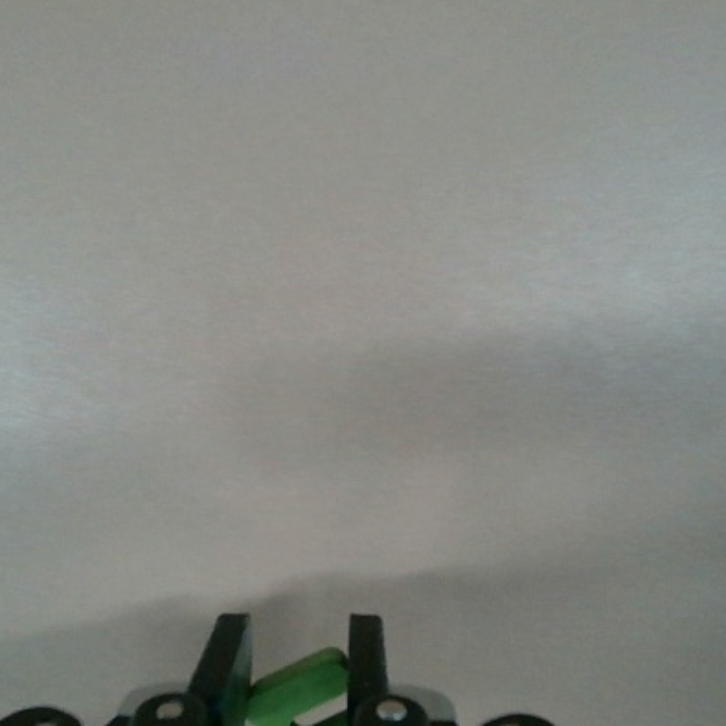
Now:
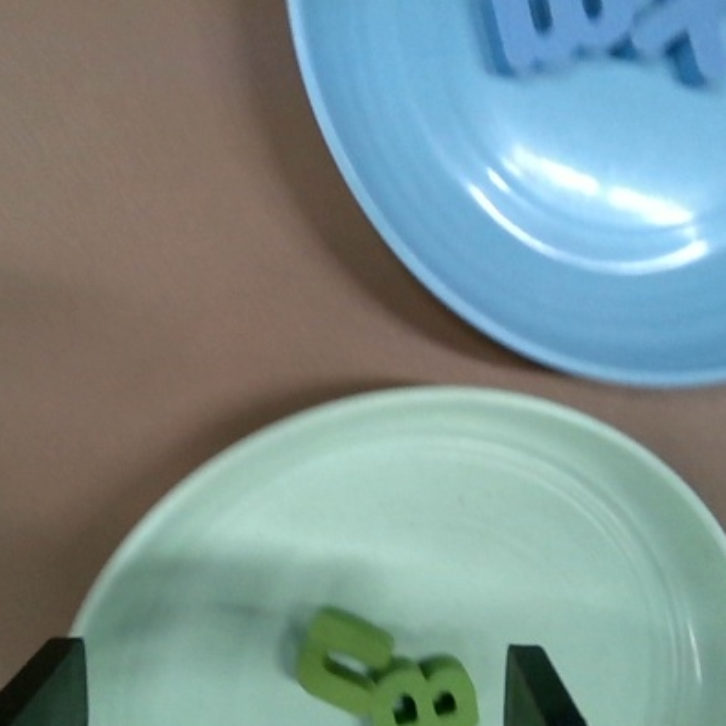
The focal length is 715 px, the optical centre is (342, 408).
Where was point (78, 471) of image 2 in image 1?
out of view
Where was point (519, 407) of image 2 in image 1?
out of view
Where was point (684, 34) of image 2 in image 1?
out of view
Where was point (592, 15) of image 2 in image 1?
out of view
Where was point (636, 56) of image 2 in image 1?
out of view
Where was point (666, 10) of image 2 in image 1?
out of view
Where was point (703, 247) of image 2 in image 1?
out of view
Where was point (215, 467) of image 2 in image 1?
out of view
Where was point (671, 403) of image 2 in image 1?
out of view
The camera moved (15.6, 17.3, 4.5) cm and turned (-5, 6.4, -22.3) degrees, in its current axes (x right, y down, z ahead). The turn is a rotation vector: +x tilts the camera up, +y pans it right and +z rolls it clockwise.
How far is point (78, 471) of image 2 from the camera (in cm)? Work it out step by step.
Match in image 1: out of view, so can't triangulate
Depth ≈ 19.3 cm
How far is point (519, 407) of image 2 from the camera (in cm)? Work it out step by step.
Match in image 1: out of view, so can't triangulate
Depth ≈ 18.5 cm
